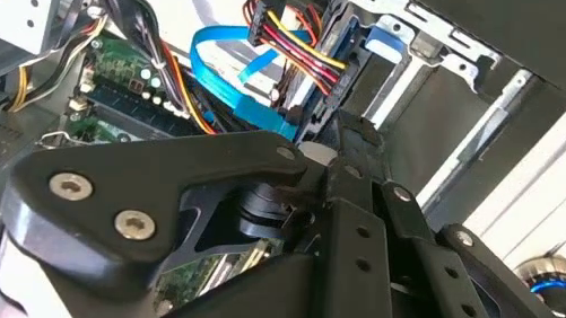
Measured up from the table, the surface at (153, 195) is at twelve inches.
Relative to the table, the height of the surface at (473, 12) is seven inches.
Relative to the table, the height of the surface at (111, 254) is twelve inches.
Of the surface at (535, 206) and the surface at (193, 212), the surface at (535, 206) is lower.
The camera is fourteen inches above the table.
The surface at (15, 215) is twelve inches above the table.
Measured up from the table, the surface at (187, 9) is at zero inches.
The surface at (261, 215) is eleven inches above the table.
